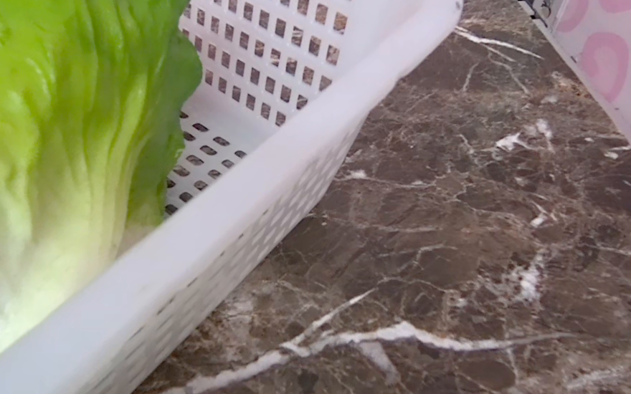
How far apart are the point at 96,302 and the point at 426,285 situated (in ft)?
0.52

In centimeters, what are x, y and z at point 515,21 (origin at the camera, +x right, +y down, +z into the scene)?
(15.7, -13.0, 38.0)

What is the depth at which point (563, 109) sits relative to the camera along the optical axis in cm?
30.9

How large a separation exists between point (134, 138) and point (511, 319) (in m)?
0.17

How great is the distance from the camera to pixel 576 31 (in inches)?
16.96

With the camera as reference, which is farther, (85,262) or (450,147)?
(450,147)

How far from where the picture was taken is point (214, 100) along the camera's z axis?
27.2 centimetres

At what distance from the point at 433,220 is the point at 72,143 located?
166 millimetres

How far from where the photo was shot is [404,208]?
24.4cm

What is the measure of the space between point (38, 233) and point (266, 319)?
0.314 feet

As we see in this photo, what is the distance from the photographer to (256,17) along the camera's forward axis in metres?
0.24

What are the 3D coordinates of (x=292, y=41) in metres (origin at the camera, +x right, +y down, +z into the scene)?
(-0.012, -0.072, 0.238)

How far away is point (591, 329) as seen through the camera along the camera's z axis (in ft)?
0.69

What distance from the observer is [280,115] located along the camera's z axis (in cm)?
25.4

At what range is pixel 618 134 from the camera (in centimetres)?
29.7

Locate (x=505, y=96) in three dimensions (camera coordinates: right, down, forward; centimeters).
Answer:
(12.3, -6.1, 31.5)

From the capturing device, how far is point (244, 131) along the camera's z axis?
265 mm

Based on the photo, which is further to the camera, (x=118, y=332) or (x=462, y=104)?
(x=462, y=104)

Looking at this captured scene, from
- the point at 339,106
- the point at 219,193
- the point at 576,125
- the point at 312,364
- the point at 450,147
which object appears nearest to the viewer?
the point at 219,193

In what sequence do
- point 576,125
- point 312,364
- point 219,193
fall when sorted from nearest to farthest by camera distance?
point 219,193
point 312,364
point 576,125

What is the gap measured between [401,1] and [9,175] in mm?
143

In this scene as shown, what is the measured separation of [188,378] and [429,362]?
9.3 cm

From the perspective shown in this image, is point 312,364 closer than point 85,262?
No
